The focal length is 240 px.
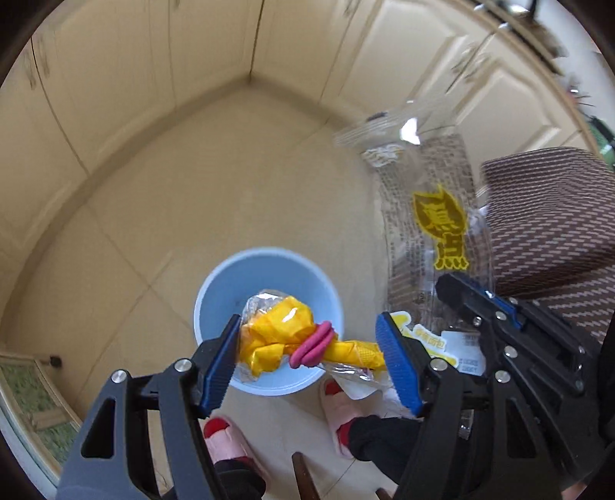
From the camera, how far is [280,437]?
1.641ft

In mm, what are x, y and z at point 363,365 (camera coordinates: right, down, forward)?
(28, 57, 113)

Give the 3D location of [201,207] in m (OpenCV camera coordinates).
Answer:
(-0.339, -0.155, 0.674)

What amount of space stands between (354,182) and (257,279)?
0.57 m

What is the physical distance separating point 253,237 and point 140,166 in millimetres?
538

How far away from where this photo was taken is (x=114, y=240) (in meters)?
0.56

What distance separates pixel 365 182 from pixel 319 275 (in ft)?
1.97

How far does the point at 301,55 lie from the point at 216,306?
96.3 centimetres

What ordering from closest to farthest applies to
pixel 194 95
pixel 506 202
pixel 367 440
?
pixel 506 202, pixel 367 440, pixel 194 95

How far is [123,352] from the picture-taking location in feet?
1.53

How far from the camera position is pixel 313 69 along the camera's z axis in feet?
2.43

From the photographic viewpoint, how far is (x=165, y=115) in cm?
67.5

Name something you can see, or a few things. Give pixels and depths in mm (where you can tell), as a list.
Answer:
- light blue bin (215, 292): 389 mm
- pink band (313, 346)

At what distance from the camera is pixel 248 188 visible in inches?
29.02

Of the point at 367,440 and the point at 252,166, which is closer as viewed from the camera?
the point at 367,440

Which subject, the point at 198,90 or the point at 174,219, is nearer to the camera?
the point at 174,219

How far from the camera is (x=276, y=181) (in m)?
0.77

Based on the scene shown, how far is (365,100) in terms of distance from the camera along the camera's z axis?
74.8 centimetres
